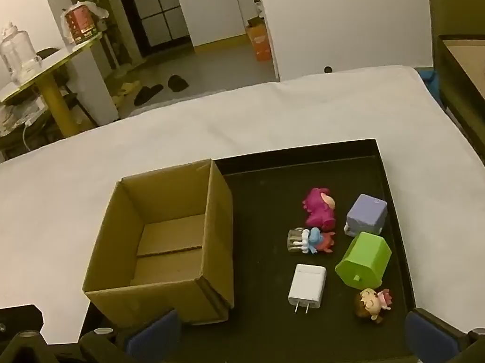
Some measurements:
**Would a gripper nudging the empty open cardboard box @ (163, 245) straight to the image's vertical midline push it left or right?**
Right

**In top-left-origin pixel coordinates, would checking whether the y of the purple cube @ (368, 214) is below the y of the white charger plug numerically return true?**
Yes

